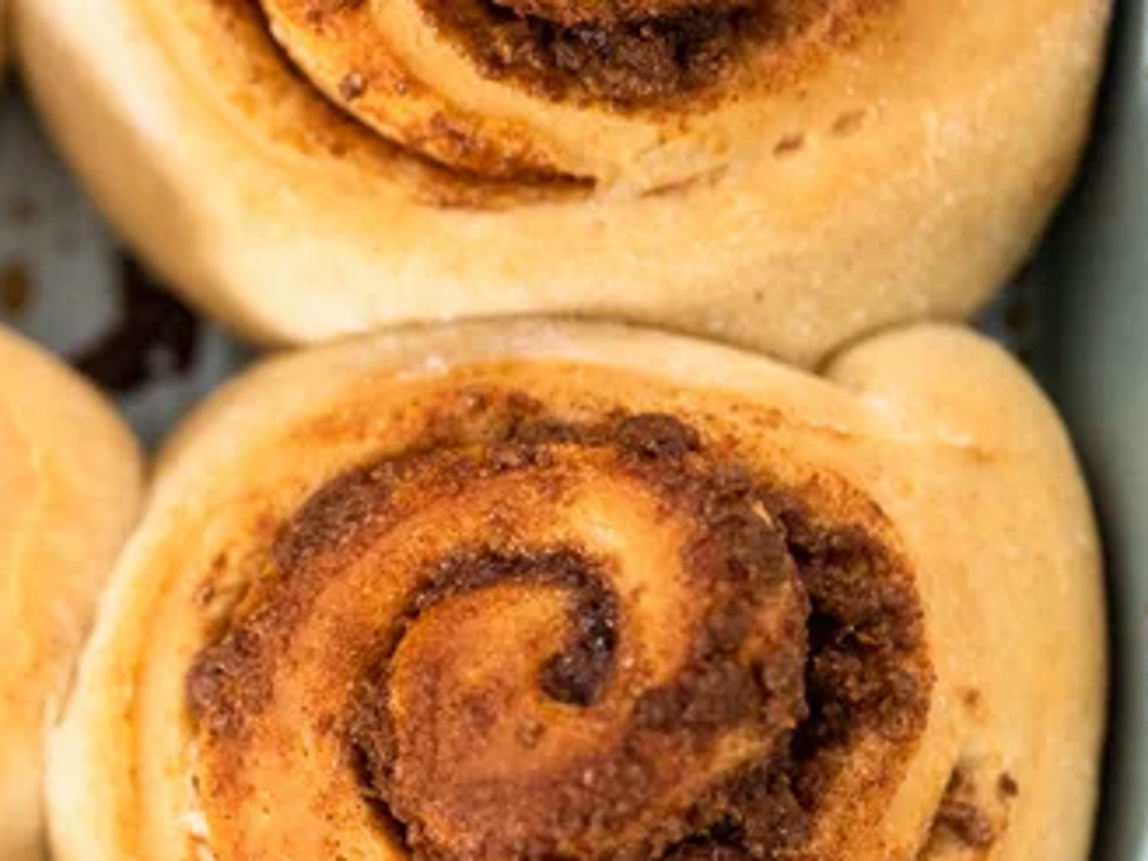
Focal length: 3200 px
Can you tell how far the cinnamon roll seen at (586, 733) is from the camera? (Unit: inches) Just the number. 9.7
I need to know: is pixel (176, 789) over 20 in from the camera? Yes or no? No
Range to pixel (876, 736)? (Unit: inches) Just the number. 10.1
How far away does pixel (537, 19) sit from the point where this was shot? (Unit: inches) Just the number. 10.6
